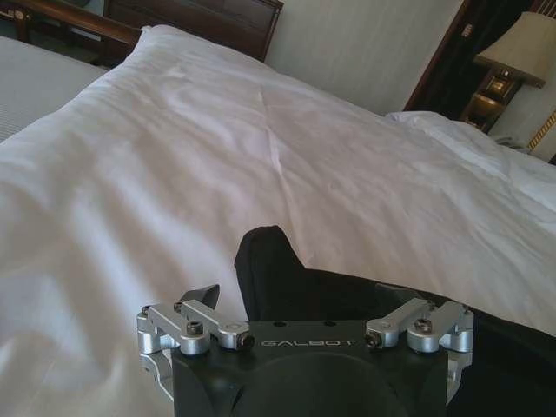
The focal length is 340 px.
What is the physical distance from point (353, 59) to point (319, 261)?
129.19 inches

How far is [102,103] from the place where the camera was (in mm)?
468

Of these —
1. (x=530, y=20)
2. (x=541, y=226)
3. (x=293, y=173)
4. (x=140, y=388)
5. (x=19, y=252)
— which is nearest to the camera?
(x=140, y=388)

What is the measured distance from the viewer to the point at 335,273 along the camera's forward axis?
0.28m

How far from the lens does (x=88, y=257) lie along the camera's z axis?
24.0cm

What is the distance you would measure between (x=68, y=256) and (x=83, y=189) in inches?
3.38

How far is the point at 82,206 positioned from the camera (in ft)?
0.92

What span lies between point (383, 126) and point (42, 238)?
1.09 metres

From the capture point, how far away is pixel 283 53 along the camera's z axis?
10.053 ft

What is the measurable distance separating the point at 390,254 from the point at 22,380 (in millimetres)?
344

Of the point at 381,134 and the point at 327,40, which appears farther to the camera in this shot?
the point at 327,40

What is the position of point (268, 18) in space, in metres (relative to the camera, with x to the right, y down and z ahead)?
(-0.084, -1.423, 2.487)

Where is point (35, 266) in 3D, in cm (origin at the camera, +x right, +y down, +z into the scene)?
(-15.6, 3.4, 21.7)

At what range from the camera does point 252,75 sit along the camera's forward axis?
97.2 cm

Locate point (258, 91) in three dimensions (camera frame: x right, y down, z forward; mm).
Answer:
(-52, -289, 812)

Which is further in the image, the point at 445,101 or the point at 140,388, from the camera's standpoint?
the point at 445,101

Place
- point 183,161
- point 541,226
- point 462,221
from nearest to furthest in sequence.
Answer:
1. point 183,161
2. point 462,221
3. point 541,226

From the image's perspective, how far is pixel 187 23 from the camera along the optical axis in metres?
2.43

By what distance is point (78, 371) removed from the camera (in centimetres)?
17.5

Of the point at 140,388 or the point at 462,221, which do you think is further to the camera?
the point at 462,221

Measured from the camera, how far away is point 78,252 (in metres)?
0.24

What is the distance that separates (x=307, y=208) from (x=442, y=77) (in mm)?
3448

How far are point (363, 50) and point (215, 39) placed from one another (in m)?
1.42
